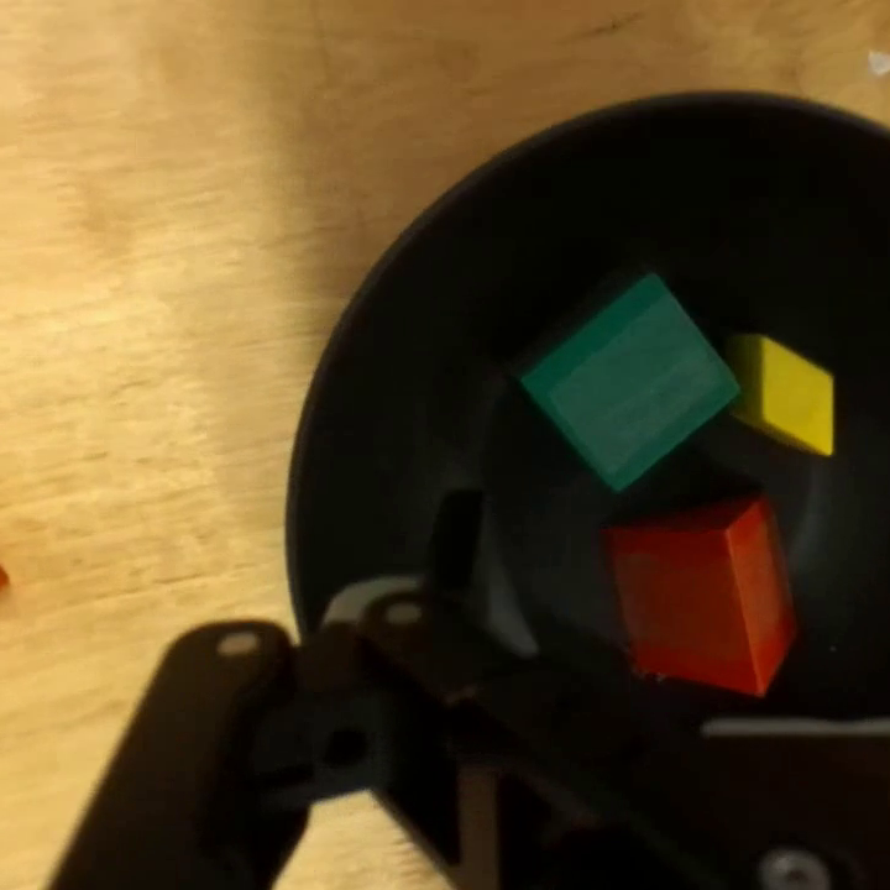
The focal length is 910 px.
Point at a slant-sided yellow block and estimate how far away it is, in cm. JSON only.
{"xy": [788, 387], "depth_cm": 22.0}
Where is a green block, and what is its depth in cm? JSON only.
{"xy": [634, 381], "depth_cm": 20.8}
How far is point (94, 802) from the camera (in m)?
0.083
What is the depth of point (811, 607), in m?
0.246
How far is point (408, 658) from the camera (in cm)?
10.5
